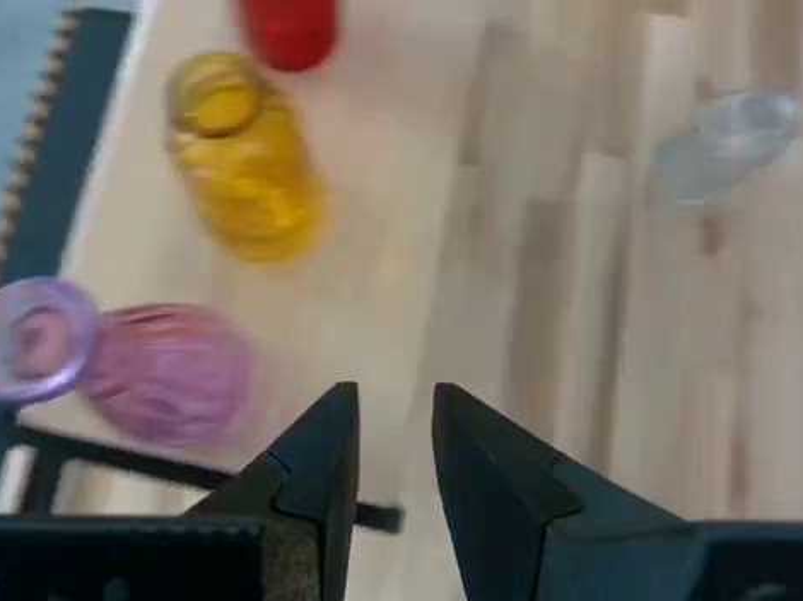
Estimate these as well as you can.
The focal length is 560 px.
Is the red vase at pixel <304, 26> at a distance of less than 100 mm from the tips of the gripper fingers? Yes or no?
no
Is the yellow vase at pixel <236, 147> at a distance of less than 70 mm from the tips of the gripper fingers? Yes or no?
no
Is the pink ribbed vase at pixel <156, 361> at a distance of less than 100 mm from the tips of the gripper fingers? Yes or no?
no
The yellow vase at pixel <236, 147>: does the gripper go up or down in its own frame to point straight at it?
up
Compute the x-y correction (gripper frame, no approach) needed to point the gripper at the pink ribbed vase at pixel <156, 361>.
95 mm left and 45 mm down
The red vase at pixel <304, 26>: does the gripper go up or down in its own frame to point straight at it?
up
